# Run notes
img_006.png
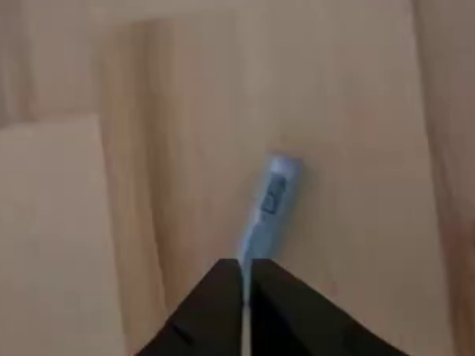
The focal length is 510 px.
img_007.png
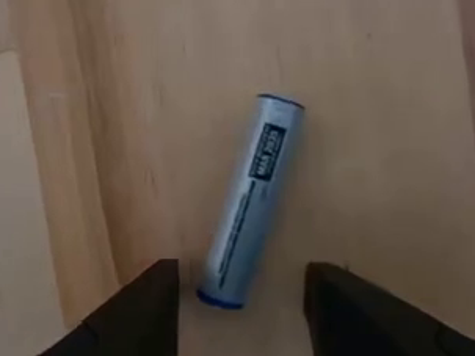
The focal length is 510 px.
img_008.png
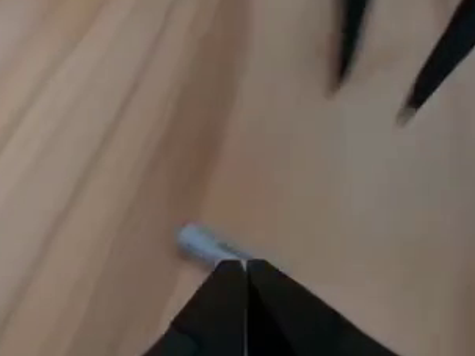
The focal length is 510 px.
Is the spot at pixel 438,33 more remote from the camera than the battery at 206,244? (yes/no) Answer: yes
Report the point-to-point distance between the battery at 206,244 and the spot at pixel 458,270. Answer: 10.5 cm
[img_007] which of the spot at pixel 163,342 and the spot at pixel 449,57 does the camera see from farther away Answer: the spot at pixel 449,57
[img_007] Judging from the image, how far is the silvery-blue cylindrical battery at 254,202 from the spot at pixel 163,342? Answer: 3.2 cm
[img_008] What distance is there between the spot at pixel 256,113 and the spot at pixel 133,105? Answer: 6.0 cm
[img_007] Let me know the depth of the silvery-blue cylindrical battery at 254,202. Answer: 9.9 cm
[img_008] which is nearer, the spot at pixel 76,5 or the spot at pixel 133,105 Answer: the spot at pixel 133,105
